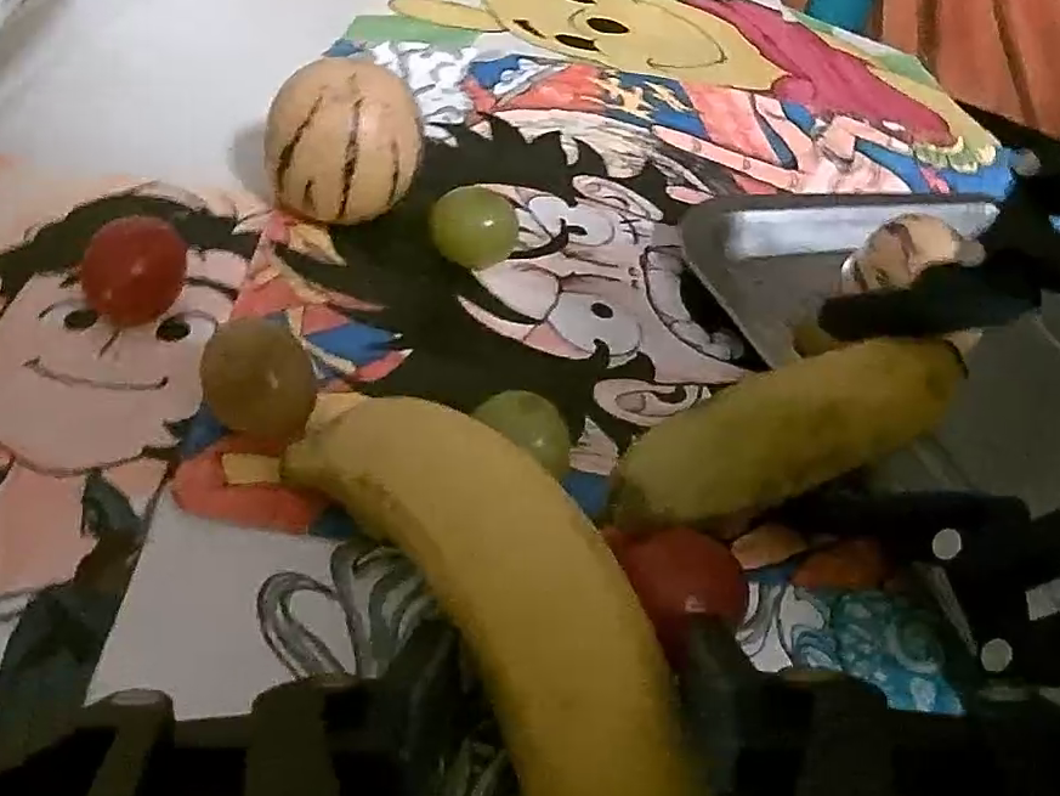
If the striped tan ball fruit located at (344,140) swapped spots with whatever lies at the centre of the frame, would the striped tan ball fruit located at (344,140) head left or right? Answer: right
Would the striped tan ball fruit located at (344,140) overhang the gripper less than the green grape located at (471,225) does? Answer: no
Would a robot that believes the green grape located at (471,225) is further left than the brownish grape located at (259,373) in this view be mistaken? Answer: yes
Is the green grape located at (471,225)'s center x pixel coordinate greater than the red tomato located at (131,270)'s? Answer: yes
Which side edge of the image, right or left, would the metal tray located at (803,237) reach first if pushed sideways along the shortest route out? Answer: right
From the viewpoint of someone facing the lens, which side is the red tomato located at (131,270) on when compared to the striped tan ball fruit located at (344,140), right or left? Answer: right
